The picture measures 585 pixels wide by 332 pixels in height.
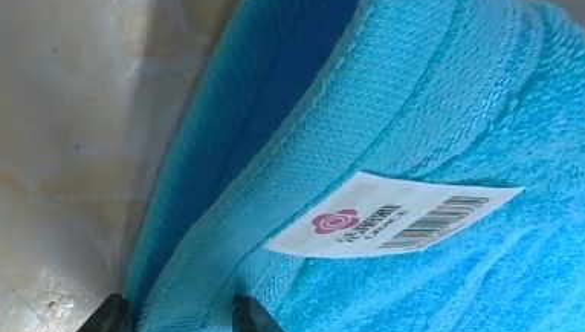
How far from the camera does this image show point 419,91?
10.8 centimetres

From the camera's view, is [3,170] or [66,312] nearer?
[3,170]

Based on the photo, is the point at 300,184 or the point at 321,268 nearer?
the point at 300,184

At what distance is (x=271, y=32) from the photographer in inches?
4.64

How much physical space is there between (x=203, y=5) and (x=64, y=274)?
0.064m

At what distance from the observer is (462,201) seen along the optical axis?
0.470 ft

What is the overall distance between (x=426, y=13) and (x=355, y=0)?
0.010 metres

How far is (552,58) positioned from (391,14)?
0.039 metres

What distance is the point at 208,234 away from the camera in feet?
0.392

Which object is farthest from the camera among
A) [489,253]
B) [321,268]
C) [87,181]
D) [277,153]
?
[489,253]

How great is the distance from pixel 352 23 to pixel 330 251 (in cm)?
5.8

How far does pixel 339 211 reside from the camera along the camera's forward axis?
0.126 metres

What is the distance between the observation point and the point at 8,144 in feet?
0.374

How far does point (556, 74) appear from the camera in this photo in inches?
4.93

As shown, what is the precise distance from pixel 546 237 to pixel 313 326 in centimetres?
7.0

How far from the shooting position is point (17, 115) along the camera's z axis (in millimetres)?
112

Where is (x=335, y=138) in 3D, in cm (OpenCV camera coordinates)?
(0.6, -0.4, 10.7)

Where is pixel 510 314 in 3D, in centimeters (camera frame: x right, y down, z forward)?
(6.5, 4.5, 20.9)

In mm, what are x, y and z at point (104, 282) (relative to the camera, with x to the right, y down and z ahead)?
(-42, 26, 142)

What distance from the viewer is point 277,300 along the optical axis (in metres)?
0.155

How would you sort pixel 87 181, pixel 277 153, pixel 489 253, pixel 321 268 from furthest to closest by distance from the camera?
pixel 489 253, pixel 321 268, pixel 87 181, pixel 277 153
